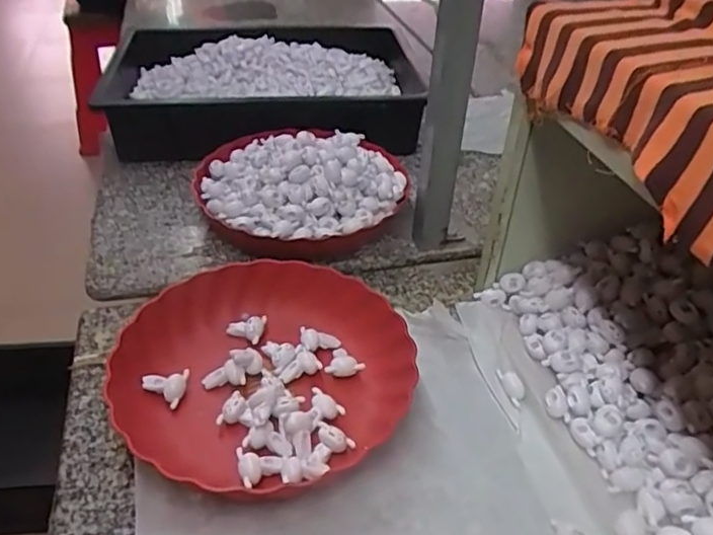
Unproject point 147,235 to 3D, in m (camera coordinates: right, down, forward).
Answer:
(-0.248, -0.038, 0.706)

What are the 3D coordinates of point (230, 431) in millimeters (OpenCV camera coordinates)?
(-102, 133, 487)

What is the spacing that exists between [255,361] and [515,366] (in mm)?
228

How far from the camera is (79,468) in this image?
0.46m

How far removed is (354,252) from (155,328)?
0.23 metres

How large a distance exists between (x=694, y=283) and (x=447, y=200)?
244 millimetres

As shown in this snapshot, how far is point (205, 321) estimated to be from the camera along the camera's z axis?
577 millimetres

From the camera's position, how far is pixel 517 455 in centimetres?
49.1

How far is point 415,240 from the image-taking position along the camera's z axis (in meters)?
0.70

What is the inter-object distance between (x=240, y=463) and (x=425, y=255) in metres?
0.34

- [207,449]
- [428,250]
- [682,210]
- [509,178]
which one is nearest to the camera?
[682,210]

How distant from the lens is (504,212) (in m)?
0.55

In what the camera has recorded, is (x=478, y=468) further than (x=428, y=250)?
No

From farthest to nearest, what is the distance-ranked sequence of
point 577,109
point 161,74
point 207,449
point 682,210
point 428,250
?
point 161,74 > point 428,250 > point 207,449 > point 577,109 > point 682,210

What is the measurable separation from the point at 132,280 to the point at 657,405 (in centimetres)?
50.2

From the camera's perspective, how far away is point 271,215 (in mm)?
638

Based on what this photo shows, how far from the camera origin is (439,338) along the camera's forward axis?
57.9cm

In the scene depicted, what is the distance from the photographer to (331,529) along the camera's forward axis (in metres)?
0.43

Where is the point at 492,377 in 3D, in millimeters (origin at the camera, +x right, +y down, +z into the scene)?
(119, 96, 539)

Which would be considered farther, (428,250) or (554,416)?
(428,250)

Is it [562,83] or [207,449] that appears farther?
[207,449]

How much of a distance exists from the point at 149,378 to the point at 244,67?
1.925 ft

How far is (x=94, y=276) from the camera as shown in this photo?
2.078 ft
